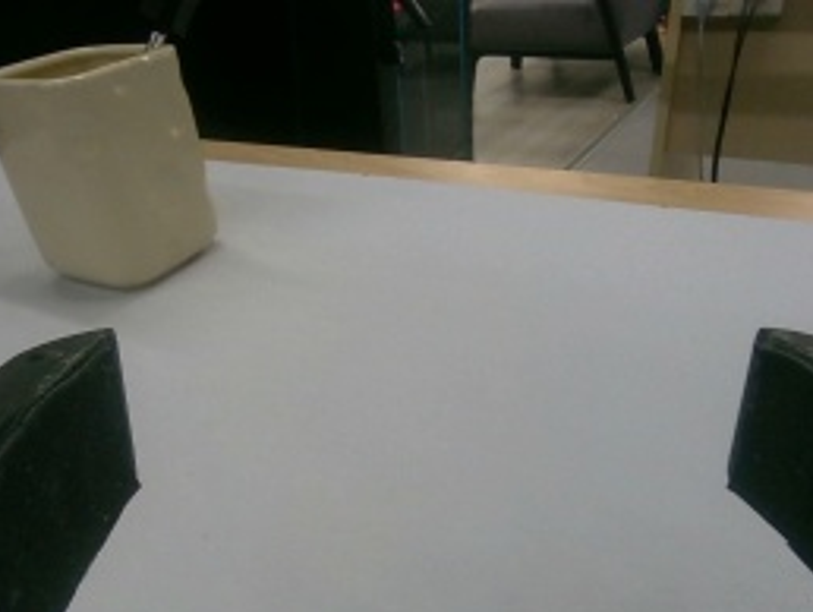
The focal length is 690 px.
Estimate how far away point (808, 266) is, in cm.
32.0
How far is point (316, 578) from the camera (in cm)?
20.1
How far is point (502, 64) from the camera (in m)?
3.995
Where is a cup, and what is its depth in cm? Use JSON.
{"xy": [99, 159], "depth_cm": 32.4}
